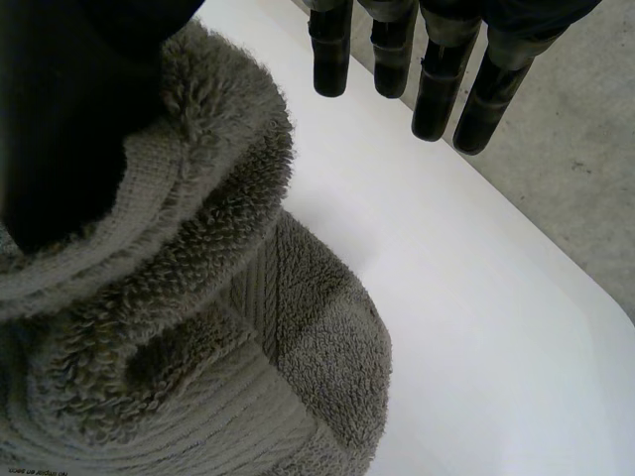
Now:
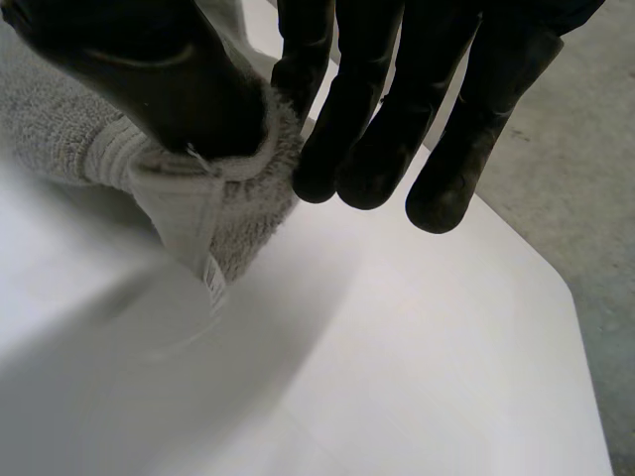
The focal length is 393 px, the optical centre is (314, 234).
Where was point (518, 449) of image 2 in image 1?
out of view
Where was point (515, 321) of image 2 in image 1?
[595, 359]
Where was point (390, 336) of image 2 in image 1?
[499, 380]
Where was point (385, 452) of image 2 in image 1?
out of view
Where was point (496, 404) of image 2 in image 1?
[600, 449]
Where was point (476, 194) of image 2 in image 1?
[533, 224]
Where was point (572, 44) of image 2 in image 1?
out of view
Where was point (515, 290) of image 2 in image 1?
[587, 324]
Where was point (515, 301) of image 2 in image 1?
[590, 337]
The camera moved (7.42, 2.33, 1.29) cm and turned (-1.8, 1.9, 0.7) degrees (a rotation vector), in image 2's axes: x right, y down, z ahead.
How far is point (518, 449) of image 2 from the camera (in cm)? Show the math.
Match in image 1: out of view, so can't triangulate
Depth by eye ≈ 29.2 cm
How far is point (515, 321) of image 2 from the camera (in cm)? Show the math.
Match in image 1: (595, 359)
Lens distortion: small
Without the rotation = (595, 359) rotated by (1.8, -1.9, -0.7) degrees = (575, 340)
Parallax in x = 575 - 515 = 60 px
Pixels from centre = 575 - 314 = 261 px
Depth = (focal length * move right - pixels from centre * move ahead) / parallax = (393 * 7.42 - 261 * 1.29) / 60 = (2916.06 - 336.69) / 60 = 2579.37 / 60 = 43.0 cm
